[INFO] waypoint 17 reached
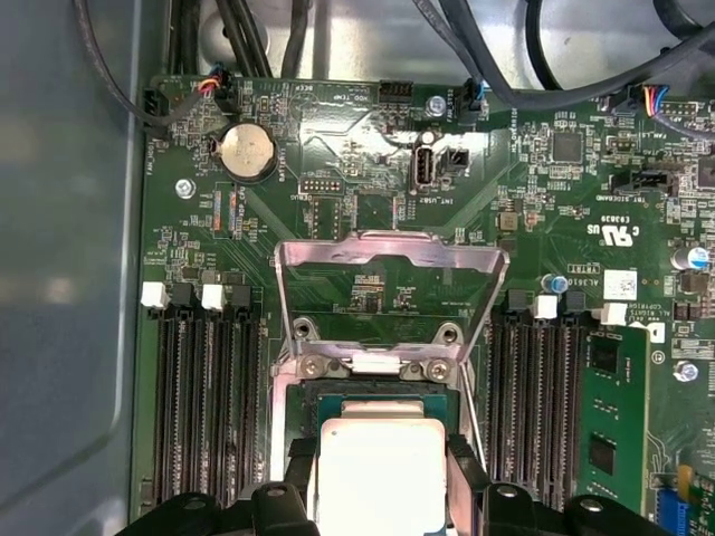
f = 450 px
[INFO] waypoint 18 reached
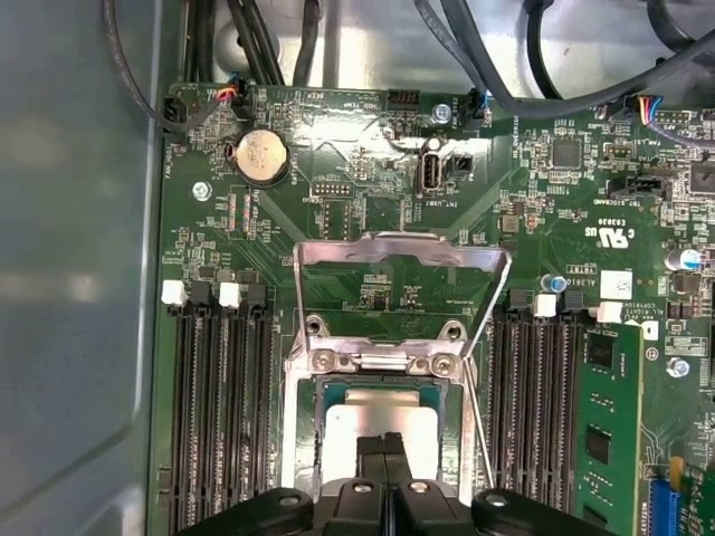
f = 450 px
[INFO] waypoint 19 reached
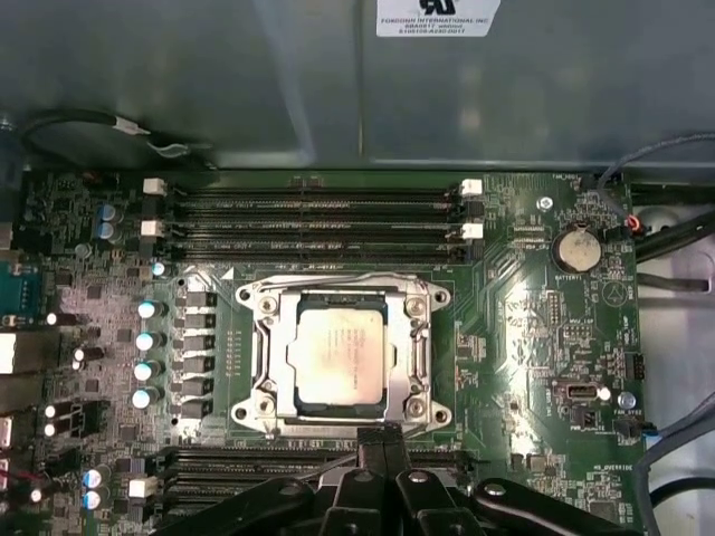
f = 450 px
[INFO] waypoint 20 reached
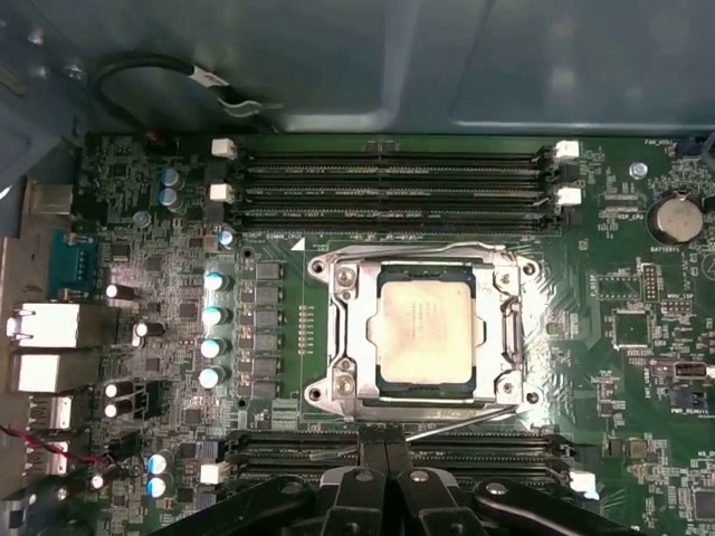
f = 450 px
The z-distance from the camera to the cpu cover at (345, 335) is 19 centimetres.
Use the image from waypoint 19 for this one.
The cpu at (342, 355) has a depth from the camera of 20 centimetres.
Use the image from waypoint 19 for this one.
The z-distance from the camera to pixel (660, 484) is 21 centimetres.
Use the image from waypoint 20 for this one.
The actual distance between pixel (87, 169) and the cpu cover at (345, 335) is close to 14 centimetres.
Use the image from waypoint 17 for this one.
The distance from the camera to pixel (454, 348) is 17 centimetres.
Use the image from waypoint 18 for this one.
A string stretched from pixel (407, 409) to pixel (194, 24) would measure 18 centimetres.
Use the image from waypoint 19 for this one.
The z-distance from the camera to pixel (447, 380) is 21 centimetres.
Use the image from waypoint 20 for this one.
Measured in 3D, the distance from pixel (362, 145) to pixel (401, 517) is 15 centimetres.
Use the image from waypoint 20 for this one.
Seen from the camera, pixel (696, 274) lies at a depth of 20 centimetres.
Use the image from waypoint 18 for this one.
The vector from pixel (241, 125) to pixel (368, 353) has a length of 10 centimetres.
